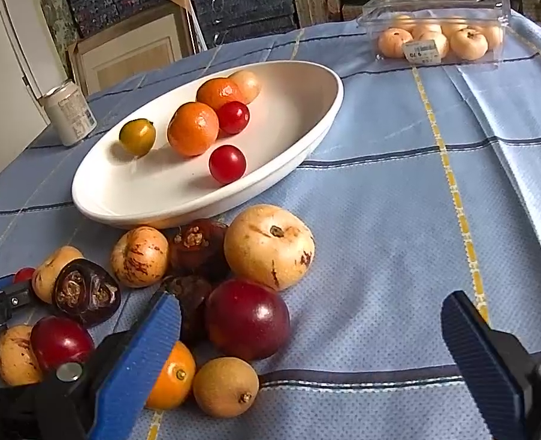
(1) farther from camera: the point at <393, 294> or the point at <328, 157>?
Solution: the point at <328, 157>
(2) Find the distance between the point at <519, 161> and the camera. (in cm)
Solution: 20.7 cm
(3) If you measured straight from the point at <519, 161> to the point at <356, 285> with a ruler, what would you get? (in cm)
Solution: 14.5 cm
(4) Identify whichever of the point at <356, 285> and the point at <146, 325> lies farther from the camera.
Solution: the point at <356, 285>
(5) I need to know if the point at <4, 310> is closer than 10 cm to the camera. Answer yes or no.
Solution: no
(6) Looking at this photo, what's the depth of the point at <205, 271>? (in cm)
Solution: 20.8 cm
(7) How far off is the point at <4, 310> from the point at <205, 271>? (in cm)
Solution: 14.6 cm
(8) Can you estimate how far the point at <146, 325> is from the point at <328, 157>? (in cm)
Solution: 21.3 cm
